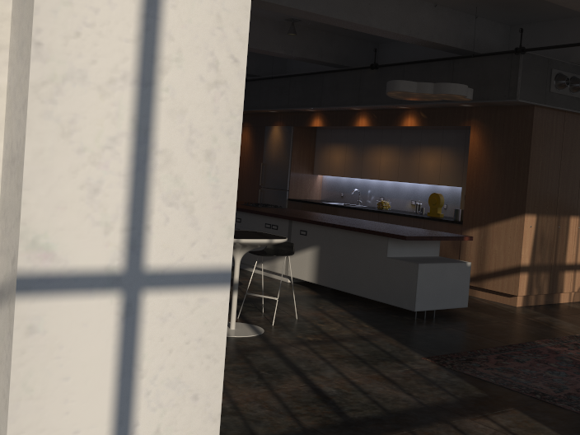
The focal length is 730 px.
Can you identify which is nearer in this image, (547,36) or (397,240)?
(397,240)

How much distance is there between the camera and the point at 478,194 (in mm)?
10237

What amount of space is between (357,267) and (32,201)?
26.4 feet

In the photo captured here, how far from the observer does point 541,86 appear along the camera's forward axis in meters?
9.37

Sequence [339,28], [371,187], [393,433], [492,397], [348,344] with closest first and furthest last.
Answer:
[393,433], [492,397], [348,344], [339,28], [371,187]

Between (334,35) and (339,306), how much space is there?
543 cm

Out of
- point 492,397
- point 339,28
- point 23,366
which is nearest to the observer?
point 23,366

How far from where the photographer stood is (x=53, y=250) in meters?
1.25

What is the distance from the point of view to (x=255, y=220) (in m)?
11.1

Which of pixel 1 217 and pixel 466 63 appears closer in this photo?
pixel 1 217

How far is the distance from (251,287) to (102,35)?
8635 mm

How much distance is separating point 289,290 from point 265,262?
1148 millimetres

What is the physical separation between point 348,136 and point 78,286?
12.4 metres

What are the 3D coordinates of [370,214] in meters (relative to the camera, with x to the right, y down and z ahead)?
(1.35, -0.05, 12.14)

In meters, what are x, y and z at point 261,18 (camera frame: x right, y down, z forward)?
(-0.45, -3.14, 11.47)

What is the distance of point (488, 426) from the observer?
489 cm

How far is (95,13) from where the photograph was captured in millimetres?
1247

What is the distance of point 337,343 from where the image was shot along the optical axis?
699 cm

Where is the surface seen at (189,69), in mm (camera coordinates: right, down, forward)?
(-185, -274, 1356)

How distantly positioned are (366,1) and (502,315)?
14.0 ft

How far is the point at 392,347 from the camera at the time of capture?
22.9ft

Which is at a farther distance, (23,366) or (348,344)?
(348,344)

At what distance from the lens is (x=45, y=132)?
1223 millimetres
